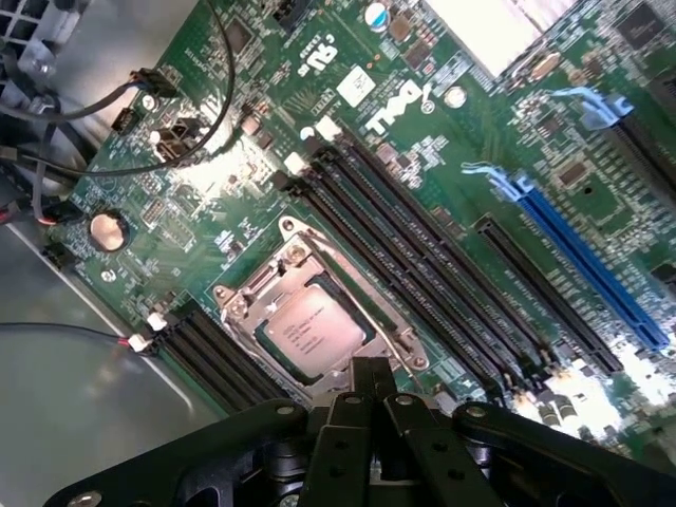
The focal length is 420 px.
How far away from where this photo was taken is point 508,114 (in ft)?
0.555

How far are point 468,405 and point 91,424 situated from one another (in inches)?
7.19

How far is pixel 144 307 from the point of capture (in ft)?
0.791

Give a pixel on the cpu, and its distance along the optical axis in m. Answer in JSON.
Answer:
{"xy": [313, 334], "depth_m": 0.212}

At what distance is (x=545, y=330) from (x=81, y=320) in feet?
0.798

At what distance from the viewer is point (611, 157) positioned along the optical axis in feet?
0.543

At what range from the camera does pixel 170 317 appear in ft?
0.702

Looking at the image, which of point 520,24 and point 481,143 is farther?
point 481,143

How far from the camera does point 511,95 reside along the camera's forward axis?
16.7 centimetres

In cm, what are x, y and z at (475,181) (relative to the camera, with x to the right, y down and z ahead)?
(6.0, -3.3, 18.0)

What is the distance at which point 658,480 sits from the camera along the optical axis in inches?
2.98

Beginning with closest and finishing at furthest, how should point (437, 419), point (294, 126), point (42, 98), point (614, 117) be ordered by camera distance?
1. point (437, 419)
2. point (614, 117)
3. point (294, 126)
4. point (42, 98)

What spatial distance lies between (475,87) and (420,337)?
0.117 m

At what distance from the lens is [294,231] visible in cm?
20.4

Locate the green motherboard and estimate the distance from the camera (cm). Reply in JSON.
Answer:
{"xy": [201, 201], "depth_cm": 21.2}

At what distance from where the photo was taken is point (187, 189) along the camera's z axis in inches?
8.33

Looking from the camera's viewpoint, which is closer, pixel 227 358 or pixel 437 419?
pixel 437 419

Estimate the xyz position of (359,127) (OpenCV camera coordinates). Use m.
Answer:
(0.010, -0.058, 0.183)

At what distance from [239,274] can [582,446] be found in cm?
17.2
